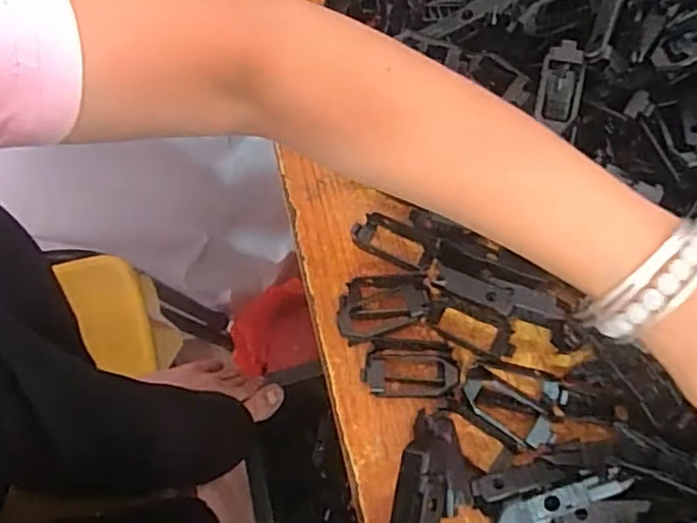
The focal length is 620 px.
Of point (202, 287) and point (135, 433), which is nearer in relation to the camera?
point (135, 433)

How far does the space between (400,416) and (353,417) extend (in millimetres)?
25

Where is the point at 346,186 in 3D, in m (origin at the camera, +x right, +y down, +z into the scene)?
(0.000, -0.047, 0.387)

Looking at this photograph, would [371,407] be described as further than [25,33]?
Yes

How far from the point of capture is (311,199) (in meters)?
0.386

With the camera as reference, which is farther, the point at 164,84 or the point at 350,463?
the point at 350,463

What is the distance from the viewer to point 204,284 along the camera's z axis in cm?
82.7

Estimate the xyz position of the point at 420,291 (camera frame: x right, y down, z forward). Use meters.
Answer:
(0.042, 0.017, 0.343)

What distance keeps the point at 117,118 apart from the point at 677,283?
0.213 m

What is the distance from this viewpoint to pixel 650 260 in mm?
216

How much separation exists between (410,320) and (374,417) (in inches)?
2.18

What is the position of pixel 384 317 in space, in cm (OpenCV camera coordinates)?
(2.2, 3.2, 35.0)

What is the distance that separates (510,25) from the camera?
0.346m

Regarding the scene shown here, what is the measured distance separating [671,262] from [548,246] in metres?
0.043

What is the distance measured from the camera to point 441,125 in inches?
9.12

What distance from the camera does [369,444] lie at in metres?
0.328

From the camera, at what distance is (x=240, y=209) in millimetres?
859

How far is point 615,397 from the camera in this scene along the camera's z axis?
0.307 metres

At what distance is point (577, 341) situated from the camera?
0.320 meters

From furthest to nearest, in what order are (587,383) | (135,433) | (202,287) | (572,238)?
(202,287) > (135,433) > (587,383) > (572,238)

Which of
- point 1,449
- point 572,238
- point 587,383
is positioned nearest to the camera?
point 572,238

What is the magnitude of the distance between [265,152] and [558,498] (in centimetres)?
67.0

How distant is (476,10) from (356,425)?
252mm
